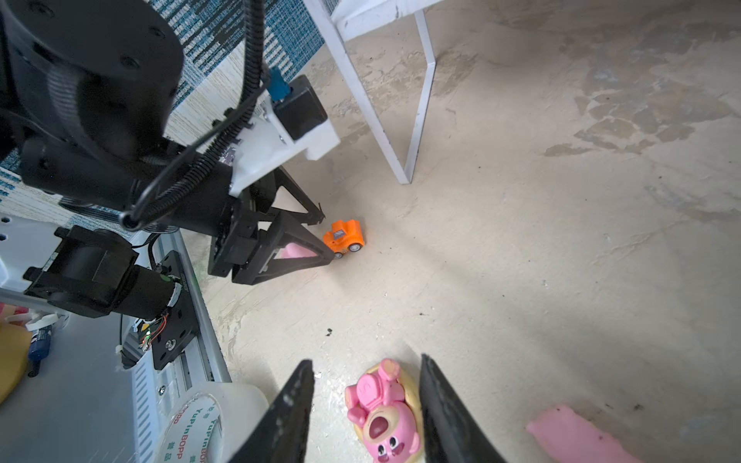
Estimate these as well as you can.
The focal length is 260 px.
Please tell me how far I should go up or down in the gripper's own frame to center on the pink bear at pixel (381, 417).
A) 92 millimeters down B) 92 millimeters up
A
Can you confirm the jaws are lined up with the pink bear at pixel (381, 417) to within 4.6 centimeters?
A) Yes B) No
B
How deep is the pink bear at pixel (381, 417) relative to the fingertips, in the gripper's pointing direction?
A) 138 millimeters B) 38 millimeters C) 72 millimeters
B
